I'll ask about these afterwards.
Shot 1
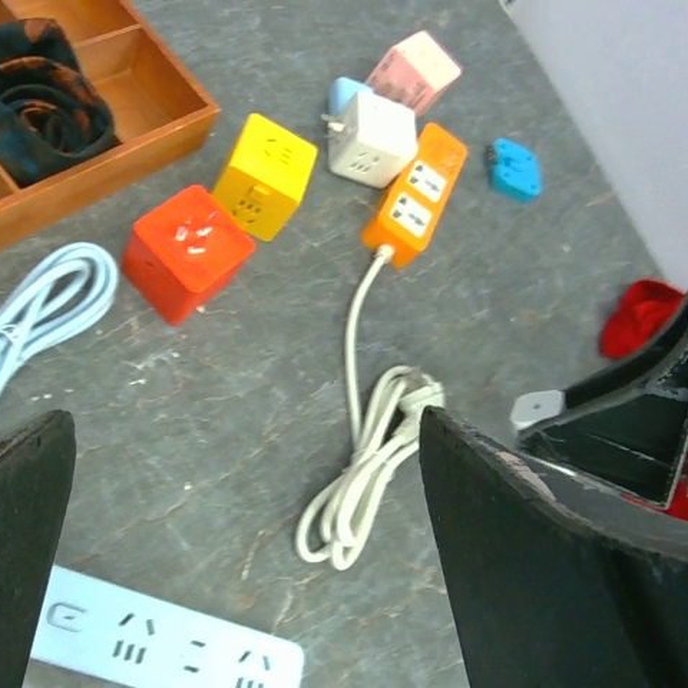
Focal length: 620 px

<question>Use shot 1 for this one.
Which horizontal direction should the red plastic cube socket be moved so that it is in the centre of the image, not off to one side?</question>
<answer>right</answer>
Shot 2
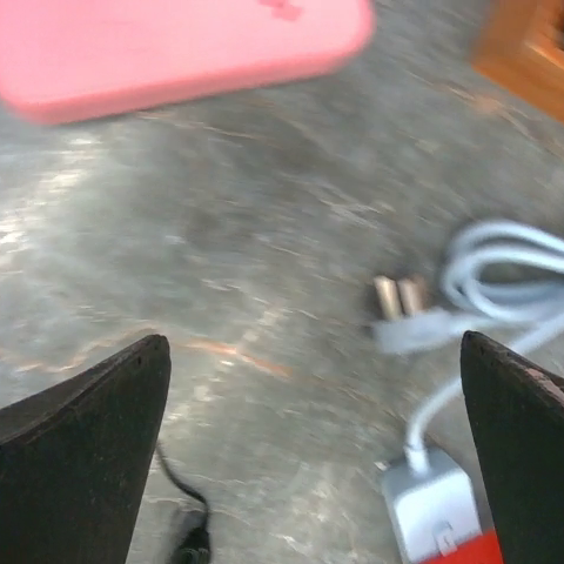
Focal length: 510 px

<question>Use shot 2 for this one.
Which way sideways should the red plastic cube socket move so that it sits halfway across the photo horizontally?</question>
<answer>right</answer>
